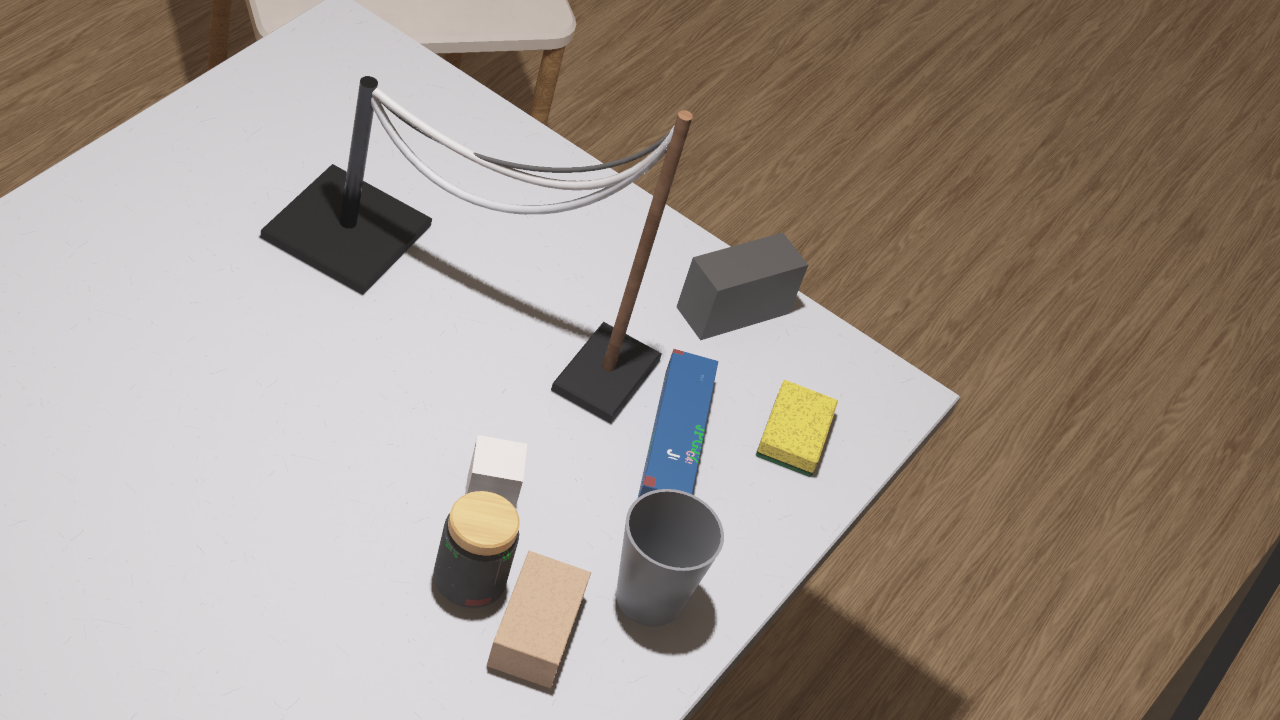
Q: What width must the gripper clear to close on the box seen at (679, 423) in cm? Leave out the unit.
A: 5
Q: How far does the box seen at (679, 423) lie from the point of view of this shot in cm? Leave out the unit.
A: 192
